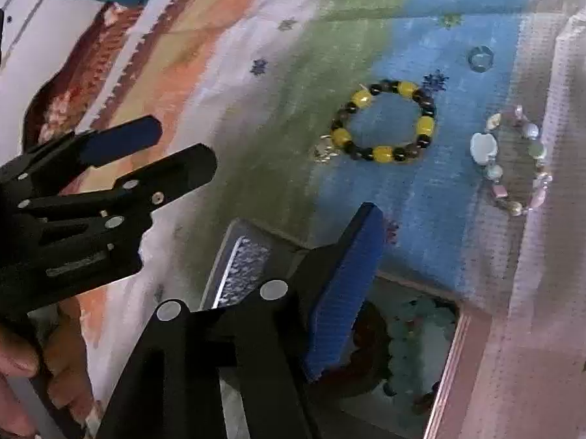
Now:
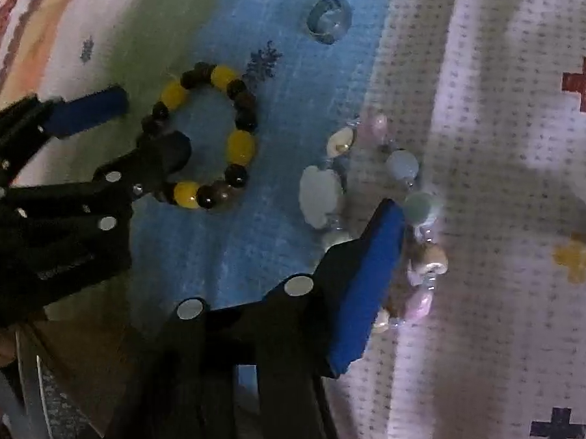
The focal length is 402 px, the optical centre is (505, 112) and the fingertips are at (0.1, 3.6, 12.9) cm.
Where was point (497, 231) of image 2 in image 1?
[580, 162]
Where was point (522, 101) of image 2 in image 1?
out of view
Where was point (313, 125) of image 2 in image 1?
[473, 115]
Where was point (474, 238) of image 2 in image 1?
[567, 166]
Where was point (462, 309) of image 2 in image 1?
[561, 202]
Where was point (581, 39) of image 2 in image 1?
out of view
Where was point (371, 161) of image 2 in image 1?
[510, 131]
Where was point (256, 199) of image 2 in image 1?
[436, 154]
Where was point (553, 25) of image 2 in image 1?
out of view
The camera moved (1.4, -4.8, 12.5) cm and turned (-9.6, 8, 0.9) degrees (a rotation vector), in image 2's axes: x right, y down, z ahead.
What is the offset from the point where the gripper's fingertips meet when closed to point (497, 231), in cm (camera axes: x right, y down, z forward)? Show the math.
Same point in image 1: (580, 162)
Lens distortion: small
Corrected for the turn = (580, 162) rotated by (9.6, -8, -0.9) degrees = (523, 93)
Disparity in y = 93 - 231 = -138 px
Pixels from centre = 93 - 112 = -19 px
Depth = (focal length · move down - pixels from centre · move ahead) / disparity = (402 · (-4.8) - (-19) · 12.5) / (-138) = (-1929.6 - (-237.5)) / (-138) = -1692.1 / (-138) = 12.3 cm
Right of the camera = (x - centre x) · depth / focal length = (497 - 505) · 12.3 / 402 = -0.2 cm
Down from the camera = (y - centre y) · depth / focal length = (231 - 112) · 12.3 / 402 = 3.6 cm
Offset = (right, down, depth) - fingertips = (-0.2, 3.6, 12.3) - (0.1, 3.6, 12.9) = (-0.3, 0.0, -0.6) cm
Would the fingertips close on that exact spot? yes
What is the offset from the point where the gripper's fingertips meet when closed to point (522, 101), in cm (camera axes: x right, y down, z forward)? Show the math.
Same point in image 1: out of view, so can't triangulate
Depth by eye ≈ 13.6 cm
Right of the camera = (x - centre x) · depth / focal length = (522 - 505) · 13.6 / 402 = 0.6 cm
Down from the camera = (y - centre y) · depth / focal length = (101 - 112) · 13.6 / 402 = -0.4 cm
Offset = (right, down, depth) - fingertips = (0.6, -0.4, 13.6) - (0.1, 3.6, 12.9) = (0.5, -4.0, 0.7) cm
Would the fingertips close on that exact spot? no
